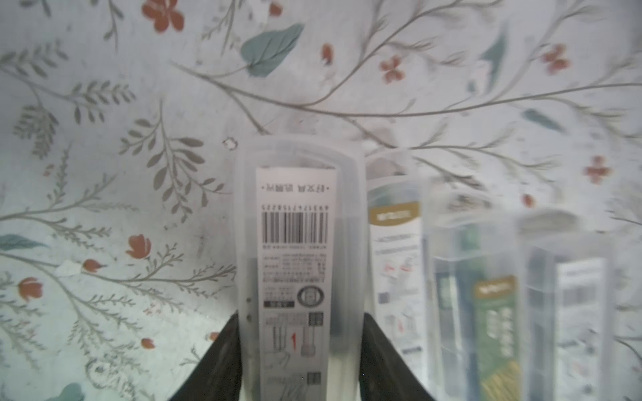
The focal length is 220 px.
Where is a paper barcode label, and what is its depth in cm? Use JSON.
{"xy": [288, 227], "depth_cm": 7.4}
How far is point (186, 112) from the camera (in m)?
0.104
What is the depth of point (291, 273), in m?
0.075
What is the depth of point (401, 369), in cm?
6.7
